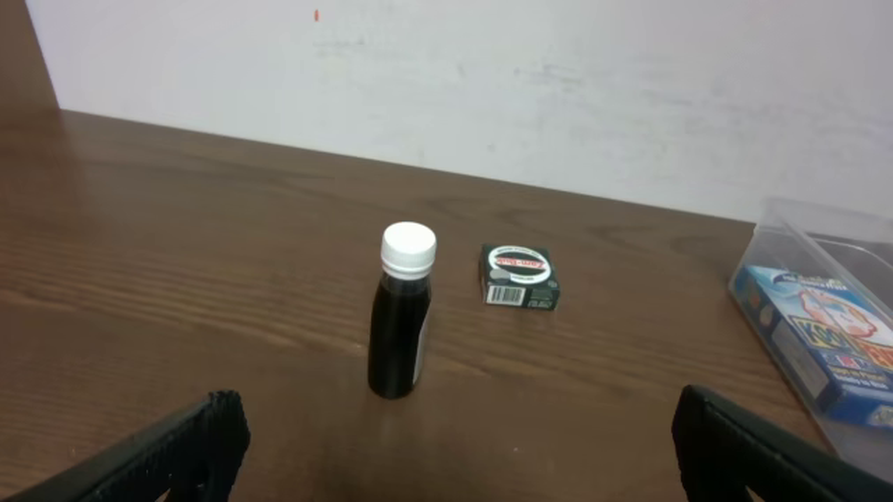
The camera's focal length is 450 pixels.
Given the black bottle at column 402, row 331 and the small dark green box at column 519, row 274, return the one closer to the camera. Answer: the black bottle
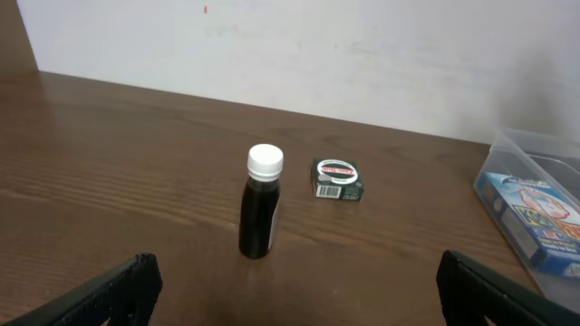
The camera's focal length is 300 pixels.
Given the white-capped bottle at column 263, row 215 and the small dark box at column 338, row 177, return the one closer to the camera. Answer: the white-capped bottle
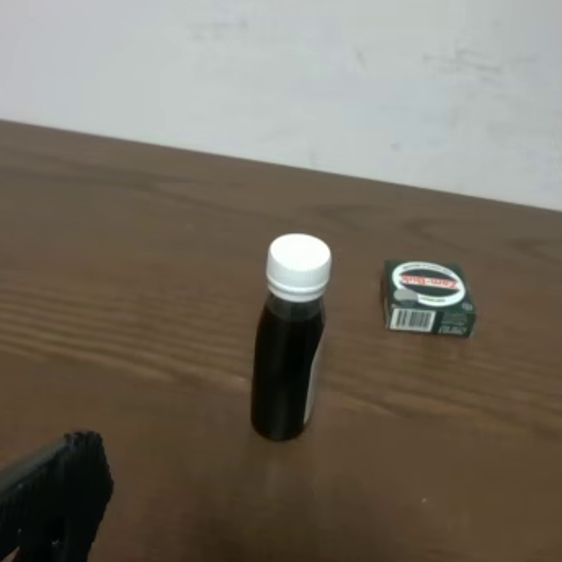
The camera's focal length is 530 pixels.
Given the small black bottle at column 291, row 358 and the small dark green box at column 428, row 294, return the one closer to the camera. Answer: the small black bottle
